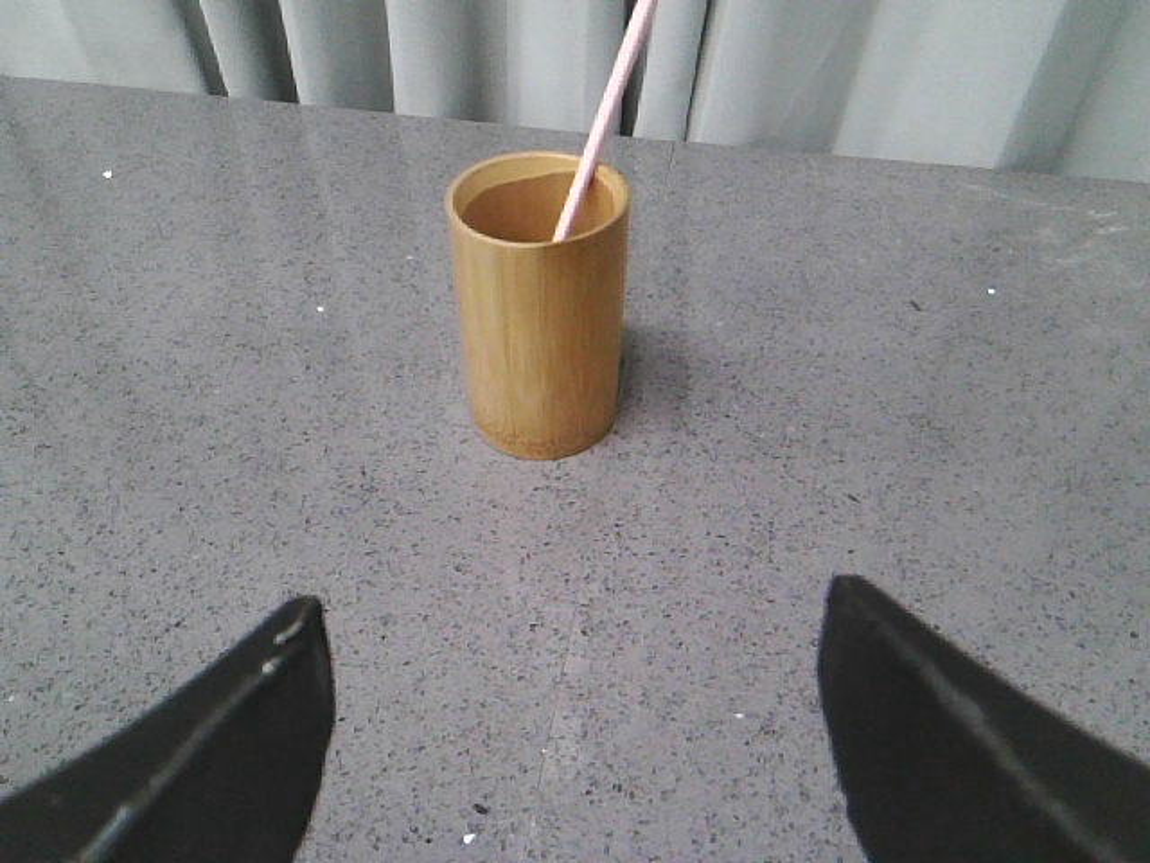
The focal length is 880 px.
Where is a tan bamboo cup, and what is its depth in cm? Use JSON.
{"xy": [541, 301], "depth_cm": 37.4}
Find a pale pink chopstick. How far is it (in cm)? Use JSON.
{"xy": [588, 157], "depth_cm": 40.3}
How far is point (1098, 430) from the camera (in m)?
0.470
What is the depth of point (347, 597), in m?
0.388
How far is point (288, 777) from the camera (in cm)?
9.9
